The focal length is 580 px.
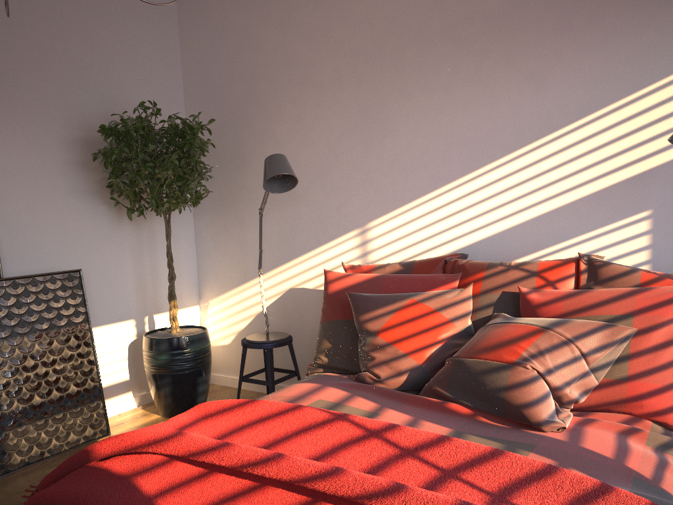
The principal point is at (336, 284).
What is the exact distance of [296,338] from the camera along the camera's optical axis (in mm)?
4016

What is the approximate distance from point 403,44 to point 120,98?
1909mm

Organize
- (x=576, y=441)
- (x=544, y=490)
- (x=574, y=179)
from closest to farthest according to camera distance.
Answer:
(x=544, y=490) < (x=576, y=441) < (x=574, y=179)

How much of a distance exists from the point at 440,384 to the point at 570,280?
34.6 inches

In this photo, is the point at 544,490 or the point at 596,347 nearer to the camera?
the point at 544,490

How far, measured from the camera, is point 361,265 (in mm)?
3393

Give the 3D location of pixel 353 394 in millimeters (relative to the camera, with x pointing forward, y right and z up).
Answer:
(2369, 68, -446)

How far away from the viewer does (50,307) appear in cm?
332

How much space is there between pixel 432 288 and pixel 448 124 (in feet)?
3.16

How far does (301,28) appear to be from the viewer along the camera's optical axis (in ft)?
12.0

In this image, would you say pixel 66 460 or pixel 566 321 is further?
pixel 566 321

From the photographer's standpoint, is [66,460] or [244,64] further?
[244,64]

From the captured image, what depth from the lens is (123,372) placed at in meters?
3.95

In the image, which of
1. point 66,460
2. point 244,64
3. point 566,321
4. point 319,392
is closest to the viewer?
point 66,460

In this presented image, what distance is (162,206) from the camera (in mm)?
3549

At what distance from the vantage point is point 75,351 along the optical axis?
3417 mm

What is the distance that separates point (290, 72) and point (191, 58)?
0.92 metres

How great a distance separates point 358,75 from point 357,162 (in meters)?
0.51

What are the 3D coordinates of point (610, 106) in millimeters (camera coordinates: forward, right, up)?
(2760, 1302, 842)

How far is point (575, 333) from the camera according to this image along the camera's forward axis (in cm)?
217

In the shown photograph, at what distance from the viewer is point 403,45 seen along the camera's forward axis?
10.8 ft

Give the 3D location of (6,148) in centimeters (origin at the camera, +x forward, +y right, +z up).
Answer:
(327, -186, 76)

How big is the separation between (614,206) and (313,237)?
71.3 inches
